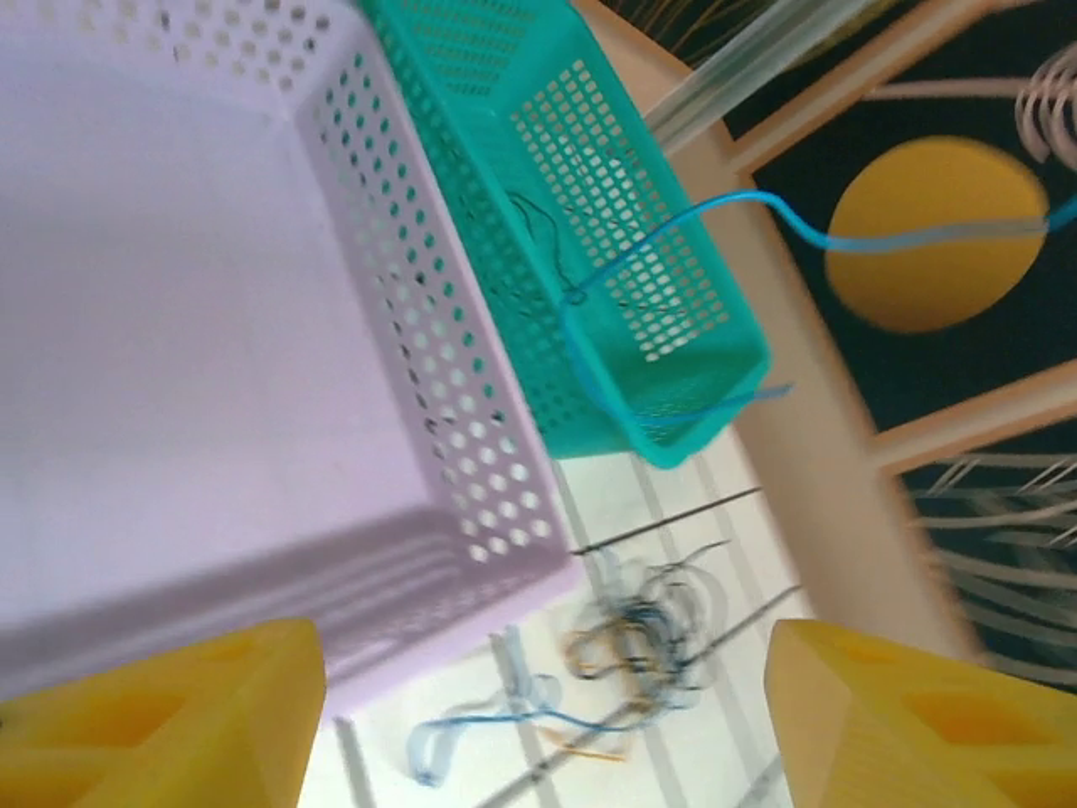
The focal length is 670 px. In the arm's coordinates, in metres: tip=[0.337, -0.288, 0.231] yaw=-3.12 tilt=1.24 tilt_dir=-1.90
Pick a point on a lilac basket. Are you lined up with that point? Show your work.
Lilac basket: at (263, 411)
Where the gripper would land if lowered vertically: (83, 784)
Gap right in the image ~ 0.018 m
Gap up in the image ~ 0.159 m
Image right, in the arm's axes = (cos(yaw), sin(yaw)) = (cos(-3.12), sin(-3.12)) = (-1.000, -0.022)
Image up, in the arm's axes = (-sin(yaw), cos(yaw)) = (0.022, -1.000)
Move = gap right * image right + gap up * image up = 0.018 * (-1.000, -0.022) + 0.159 * (0.022, -1.000) = (-0.015, -0.159) m
Target = tip + move = (0.337, -0.288) + (-0.015, -0.159) = (0.322, -0.447) m
Length of the move = sqrt((-0.015)**2 + (-0.159)**2) = 0.160 m
Lined up (within 0.02 m)? 0.160 >= 0.02, so no
